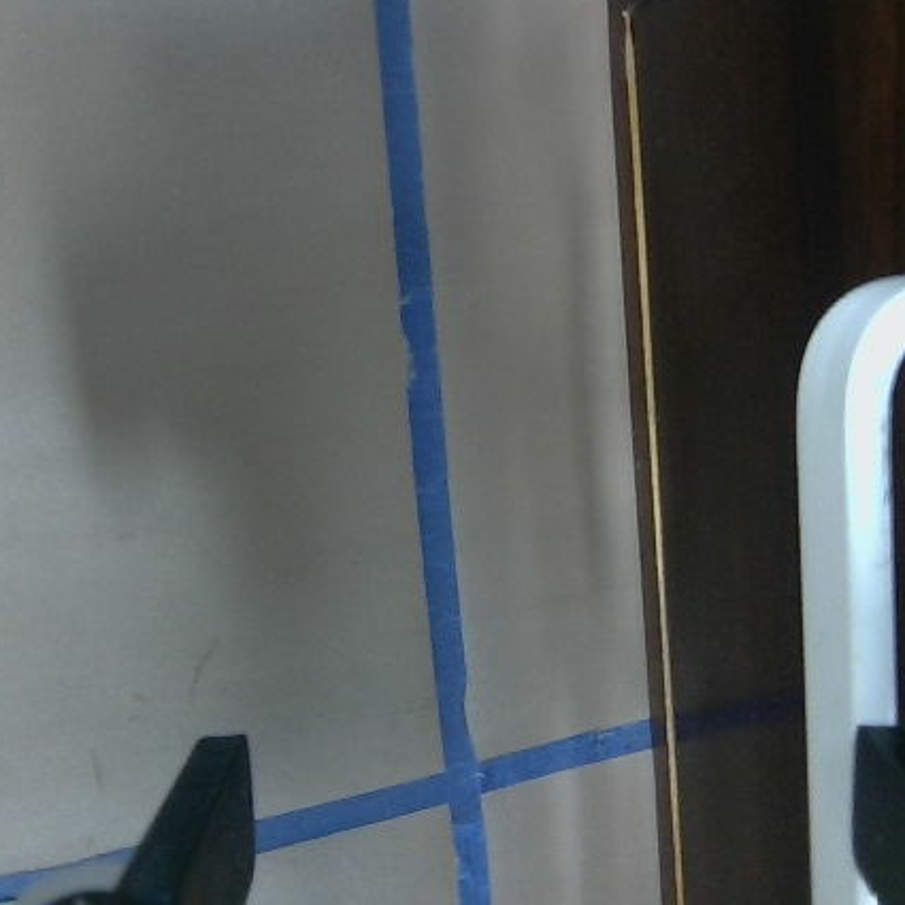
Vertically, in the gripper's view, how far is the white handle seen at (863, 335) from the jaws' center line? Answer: 68mm up.
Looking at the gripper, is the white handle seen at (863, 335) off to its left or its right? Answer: Right.
